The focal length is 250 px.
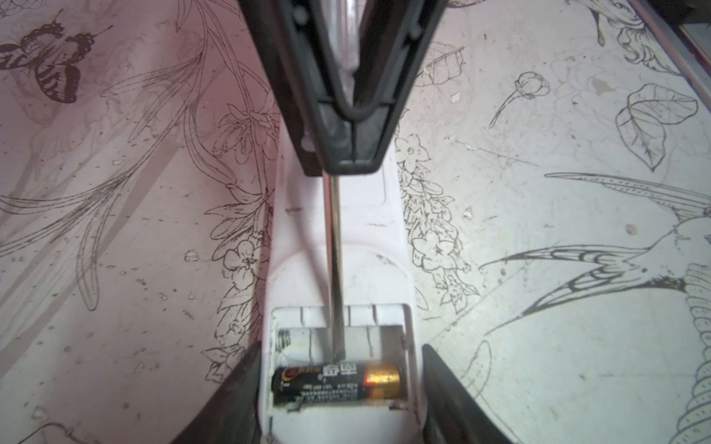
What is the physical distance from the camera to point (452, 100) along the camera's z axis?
0.15 meters

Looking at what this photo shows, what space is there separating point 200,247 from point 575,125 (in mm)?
209

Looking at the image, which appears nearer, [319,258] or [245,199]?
[319,258]

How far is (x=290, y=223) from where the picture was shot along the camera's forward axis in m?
0.10

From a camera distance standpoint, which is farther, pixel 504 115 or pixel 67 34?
pixel 67 34

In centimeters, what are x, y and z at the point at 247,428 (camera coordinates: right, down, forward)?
(-2.7, 5.8, 7.3)

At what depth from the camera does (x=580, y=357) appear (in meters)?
0.10

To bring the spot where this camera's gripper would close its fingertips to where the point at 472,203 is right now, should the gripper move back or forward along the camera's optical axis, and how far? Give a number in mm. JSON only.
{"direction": "forward", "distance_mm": 30}

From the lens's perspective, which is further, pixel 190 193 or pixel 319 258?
pixel 190 193

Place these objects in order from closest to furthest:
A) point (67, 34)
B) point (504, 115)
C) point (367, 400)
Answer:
point (367, 400)
point (504, 115)
point (67, 34)

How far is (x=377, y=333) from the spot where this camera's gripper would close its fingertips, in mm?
18

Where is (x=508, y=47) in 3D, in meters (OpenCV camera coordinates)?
(0.111, -0.105, 0.165)

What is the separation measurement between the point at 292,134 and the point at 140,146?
4.56 inches

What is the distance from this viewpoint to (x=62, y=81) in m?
0.15

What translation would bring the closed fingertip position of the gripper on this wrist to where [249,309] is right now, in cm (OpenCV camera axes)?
(-3.7, -1.5, 1.1)

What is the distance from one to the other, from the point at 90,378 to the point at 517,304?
0.17 metres

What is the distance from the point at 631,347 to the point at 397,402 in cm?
10.0

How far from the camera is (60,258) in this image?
0.11m

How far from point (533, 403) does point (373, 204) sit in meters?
0.09

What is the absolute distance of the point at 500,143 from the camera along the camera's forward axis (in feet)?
0.45

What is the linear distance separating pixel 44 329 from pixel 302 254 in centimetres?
11.2

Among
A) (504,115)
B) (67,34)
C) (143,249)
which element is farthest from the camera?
(67,34)

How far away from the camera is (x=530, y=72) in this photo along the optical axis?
15.7cm

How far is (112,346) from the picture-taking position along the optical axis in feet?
0.33

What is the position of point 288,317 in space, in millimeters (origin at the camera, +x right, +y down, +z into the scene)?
(-19, 33, 88)

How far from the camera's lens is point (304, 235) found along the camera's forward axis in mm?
99

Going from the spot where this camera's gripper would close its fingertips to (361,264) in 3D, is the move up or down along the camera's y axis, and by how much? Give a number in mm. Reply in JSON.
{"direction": "up", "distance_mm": 34}
